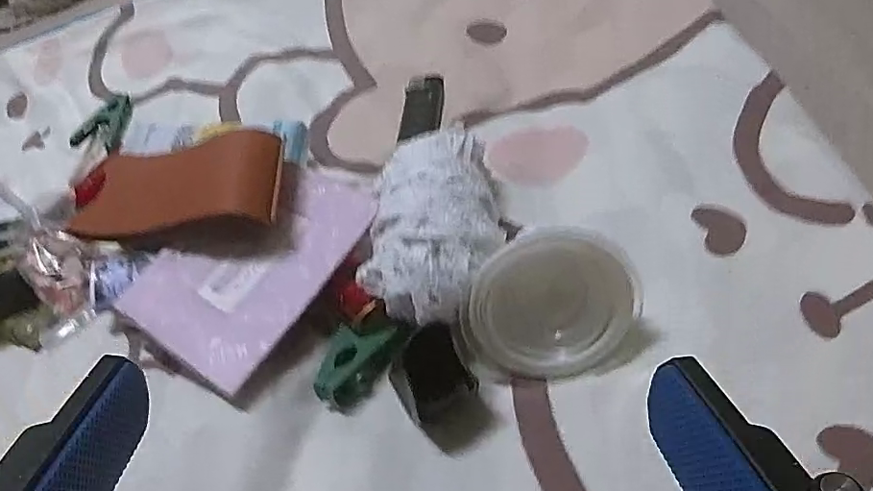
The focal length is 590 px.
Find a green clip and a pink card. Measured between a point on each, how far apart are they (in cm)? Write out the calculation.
Green clip: pixel (352, 362), depth ≈ 18.8 cm
Pink card: pixel (252, 285), depth ≈ 20.4 cm
Difference in the image plane ≈ 4.3 cm
Depth difference = 20.4 - 18.8 = 1.6 cm
Total distance = √(difference in the image plane² + depth difference²) = √(4.3² + 1.6²) = 4.6 cm
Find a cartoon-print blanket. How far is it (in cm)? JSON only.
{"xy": [587, 69], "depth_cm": 29.3}
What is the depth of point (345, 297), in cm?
20.5
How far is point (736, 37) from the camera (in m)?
0.253
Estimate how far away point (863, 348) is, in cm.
13.6
